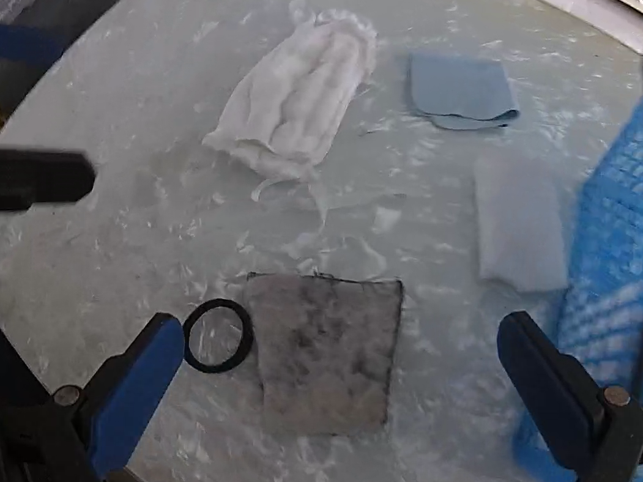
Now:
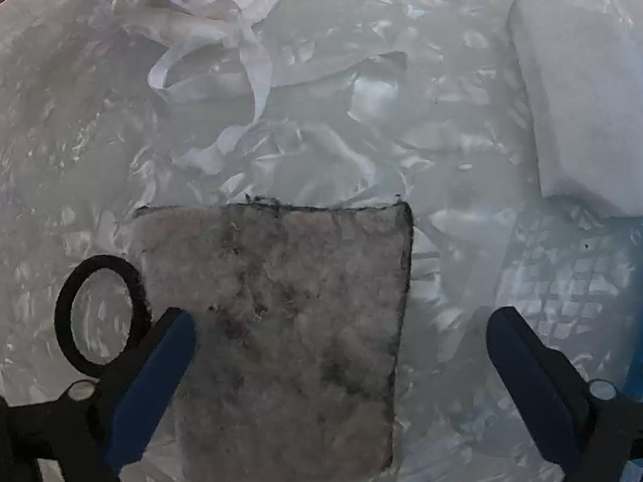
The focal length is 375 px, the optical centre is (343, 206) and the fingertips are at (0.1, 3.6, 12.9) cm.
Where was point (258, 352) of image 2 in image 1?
[318, 355]
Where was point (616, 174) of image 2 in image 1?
[524, 267]
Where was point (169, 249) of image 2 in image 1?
[268, 297]
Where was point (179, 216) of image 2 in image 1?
[276, 279]
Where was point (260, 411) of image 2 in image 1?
[316, 386]
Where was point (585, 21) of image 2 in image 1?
[520, 168]
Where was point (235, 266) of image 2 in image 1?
[308, 308]
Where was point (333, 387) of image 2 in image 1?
[358, 374]
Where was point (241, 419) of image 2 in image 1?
[305, 391]
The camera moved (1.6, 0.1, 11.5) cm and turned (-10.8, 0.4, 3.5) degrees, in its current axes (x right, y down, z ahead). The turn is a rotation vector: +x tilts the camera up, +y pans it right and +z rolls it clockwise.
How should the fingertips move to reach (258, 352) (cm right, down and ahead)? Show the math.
Match in image 1: (318, 355)
Lens distortion: small
Without the rotation = (318, 355) rotated by (10.8, -0.4, -3.5) degrees = (323, 279)
Shift in y = 279 - 352 = -73 px
Pixels from centre = 279 - 206 = 73 px
Depth = (focal length * move down - pixels from centre * move ahead) / shift = (375 * 0.1 - 73 * 11.5) / (-73) = (37.5 - 839.5) / (-73) = -802 / (-73) = 11.0 cm
Right of the camera ~ -2.7 cm
Down from the camera ~ 4.6 cm
From the fingertips = (right, down, depth) - fingertips = (-2.7, 4.6, 11.0) - (0.1, 3.6, 12.9) = (-2.8, 1.0, -1.9) cm
If I closed now, would that point be between the fingertips? maybe
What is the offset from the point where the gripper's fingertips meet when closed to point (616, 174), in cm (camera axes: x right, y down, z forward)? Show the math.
Match in image 1: (524, 267)
Lens distortion: too large to triangulate
Depth ~ 11.0 cm
Right of the camera ~ 10.0 cm
Down from the camera ~ -1.2 cm
From the fingertips = (right, down, depth) - fingertips = (10.0, -1.2, 11.0) - (0.1, 3.6, 12.9) = (9.9, -4.8, -1.9) cm
If I closed now, would that point be between the fingertips? no
